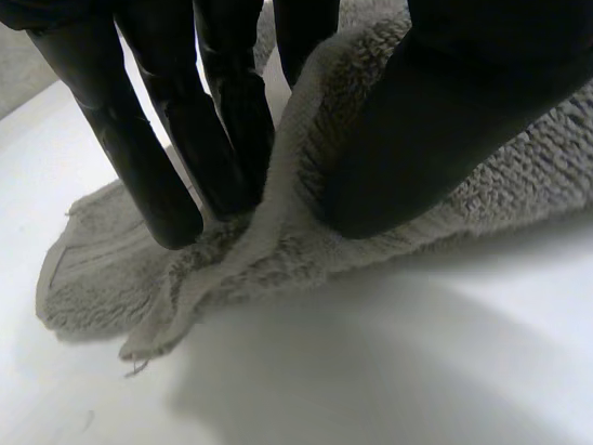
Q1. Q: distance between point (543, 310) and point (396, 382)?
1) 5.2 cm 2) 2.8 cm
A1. 1)

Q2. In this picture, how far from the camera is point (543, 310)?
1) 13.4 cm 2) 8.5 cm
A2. 1)

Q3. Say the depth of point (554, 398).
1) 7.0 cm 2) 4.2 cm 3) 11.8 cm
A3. 3)

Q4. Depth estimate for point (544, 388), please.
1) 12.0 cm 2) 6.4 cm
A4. 1)

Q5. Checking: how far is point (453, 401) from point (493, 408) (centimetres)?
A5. 1.1 cm.

